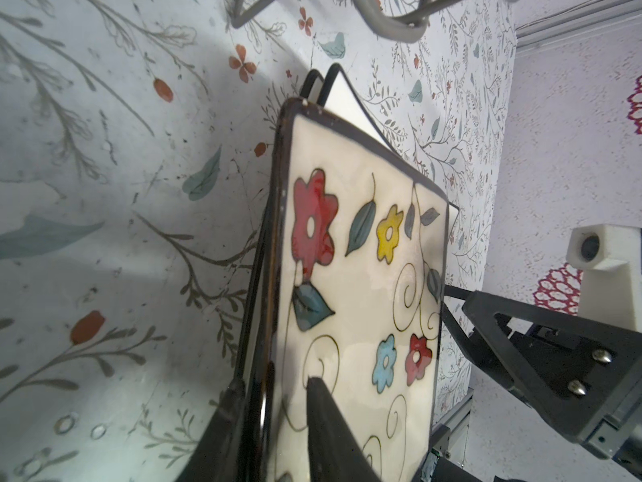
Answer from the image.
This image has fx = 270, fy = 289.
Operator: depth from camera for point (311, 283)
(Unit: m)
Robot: 0.109 meters
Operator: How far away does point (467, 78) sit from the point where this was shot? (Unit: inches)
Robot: 15.7 inches
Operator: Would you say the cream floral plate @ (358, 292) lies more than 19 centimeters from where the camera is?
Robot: nope
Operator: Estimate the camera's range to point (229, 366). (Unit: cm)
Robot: 13.0 centimeters
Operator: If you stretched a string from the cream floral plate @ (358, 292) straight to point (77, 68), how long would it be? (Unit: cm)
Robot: 14.0 centimeters
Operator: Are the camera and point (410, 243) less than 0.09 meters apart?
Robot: nope
